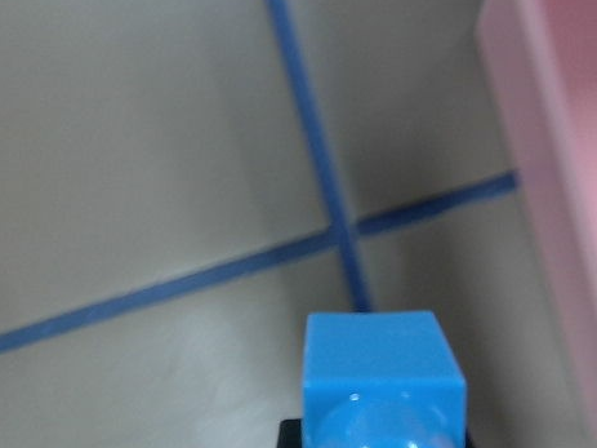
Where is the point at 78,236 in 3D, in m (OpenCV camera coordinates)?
(-0.116, 0.007, 0.322)

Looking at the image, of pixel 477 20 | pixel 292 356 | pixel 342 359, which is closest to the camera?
pixel 342 359

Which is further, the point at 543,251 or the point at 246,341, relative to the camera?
the point at 246,341

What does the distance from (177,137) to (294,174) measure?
0.209 feet

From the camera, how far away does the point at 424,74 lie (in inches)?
11.47

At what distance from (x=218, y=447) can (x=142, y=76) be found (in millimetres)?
197

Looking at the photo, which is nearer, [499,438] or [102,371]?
[499,438]

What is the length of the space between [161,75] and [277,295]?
0.416 feet

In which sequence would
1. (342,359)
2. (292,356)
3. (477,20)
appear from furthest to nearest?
1. (292,356)
2. (477,20)
3. (342,359)

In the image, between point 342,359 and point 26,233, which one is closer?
point 342,359

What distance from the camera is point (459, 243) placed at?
29.3 centimetres

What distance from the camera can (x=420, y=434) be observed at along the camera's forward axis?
0.110m

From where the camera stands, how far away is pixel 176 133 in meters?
0.312

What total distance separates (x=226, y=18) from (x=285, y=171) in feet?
0.268

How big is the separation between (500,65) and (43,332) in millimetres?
271

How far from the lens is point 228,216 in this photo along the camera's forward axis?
31.1 centimetres

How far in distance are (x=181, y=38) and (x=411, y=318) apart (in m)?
0.214

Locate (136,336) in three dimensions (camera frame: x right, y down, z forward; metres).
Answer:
(-0.086, 0.059, 0.320)

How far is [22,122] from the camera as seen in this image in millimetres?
322

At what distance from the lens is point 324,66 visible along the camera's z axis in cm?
30.0

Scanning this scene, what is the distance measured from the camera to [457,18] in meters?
0.289

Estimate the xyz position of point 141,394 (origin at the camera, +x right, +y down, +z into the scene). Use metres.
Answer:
(-0.083, 0.091, 0.322)

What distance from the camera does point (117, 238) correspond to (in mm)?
319
